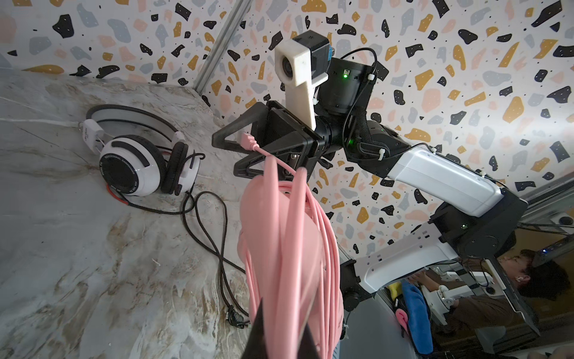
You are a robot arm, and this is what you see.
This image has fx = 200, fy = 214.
> Need depth of pixel (359, 125) from the camera.
28.8 centimetres
> Which is closer: pixel (392, 145), pixel (404, 66)?
pixel (392, 145)
> i need the depth for pixel (388, 88)
63.9 centimetres
> Of pixel (202, 288) and pixel (336, 188), which one is farther from the camera?
pixel (336, 188)
> In this picture, how far from the camera is pixel (491, 28)?
53.3 centimetres
> Could you work out the distance between pixel (491, 28) and pixel (392, 145)?
56.9 centimetres
> Next, the distance between pixel (336, 188) and pixel (404, 66).
42.0 centimetres
